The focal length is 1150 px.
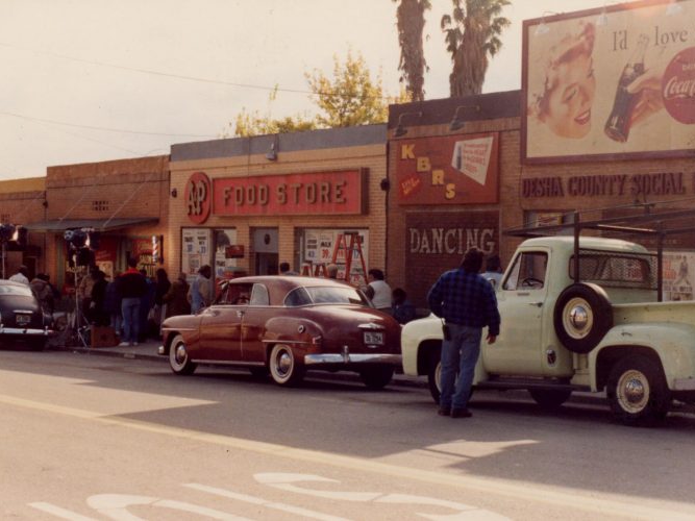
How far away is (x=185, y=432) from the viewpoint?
1077 centimetres

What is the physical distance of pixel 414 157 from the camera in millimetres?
23858

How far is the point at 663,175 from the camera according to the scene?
19.0 m

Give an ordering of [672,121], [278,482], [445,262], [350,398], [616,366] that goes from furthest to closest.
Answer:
[445,262] → [672,121] → [350,398] → [616,366] → [278,482]

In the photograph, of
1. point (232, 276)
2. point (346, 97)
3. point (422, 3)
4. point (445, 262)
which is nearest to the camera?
point (445, 262)

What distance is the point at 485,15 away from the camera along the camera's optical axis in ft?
143

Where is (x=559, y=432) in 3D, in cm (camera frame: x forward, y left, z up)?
(1111, -205, -167)

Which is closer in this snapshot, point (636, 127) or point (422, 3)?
point (636, 127)

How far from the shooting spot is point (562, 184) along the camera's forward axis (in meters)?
20.5

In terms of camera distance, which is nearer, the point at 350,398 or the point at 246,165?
the point at 350,398

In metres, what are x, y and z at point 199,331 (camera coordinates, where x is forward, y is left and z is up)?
(17.80, 2.30, -1.11)

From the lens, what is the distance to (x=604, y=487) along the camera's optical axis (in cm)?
801

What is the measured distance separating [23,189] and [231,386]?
24.6 m

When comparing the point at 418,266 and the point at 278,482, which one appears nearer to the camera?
the point at 278,482

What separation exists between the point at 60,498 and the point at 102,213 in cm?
2736

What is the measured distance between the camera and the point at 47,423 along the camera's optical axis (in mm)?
11348

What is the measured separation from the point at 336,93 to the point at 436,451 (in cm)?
5065

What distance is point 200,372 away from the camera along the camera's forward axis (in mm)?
19347

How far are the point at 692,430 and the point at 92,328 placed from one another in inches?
665

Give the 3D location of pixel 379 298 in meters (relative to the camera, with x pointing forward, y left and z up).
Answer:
(20.19, -0.57, -0.67)

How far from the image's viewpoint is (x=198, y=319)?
17.9m

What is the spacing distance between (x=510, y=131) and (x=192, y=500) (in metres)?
15.3

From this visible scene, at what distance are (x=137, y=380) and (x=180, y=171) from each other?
1505 cm
